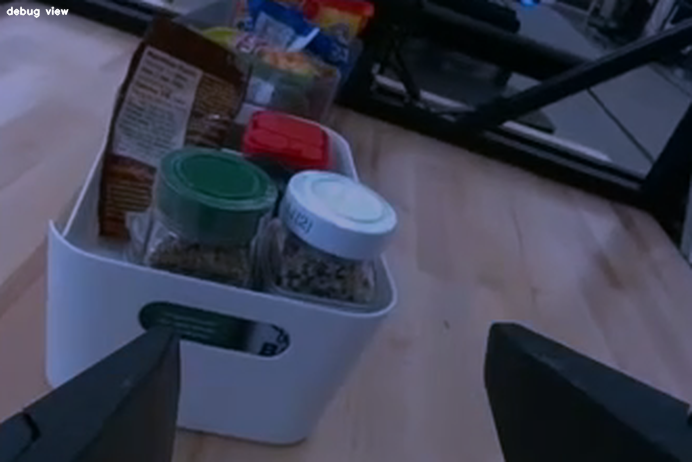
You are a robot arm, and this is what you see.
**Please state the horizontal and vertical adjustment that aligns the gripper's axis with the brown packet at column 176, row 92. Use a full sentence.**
In the plane perpendicular to the gripper's axis, the tool must move to align with the brown packet at column 176, row 92 by 6.6 cm left and 0.1 cm up.

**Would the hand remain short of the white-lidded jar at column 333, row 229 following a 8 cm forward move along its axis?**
Yes

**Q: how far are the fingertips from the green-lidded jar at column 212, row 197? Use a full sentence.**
The green-lidded jar at column 212, row 197 is located 13.1 cm from the end effector's fingertips.

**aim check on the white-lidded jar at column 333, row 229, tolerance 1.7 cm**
No

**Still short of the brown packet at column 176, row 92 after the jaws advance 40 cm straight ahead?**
No

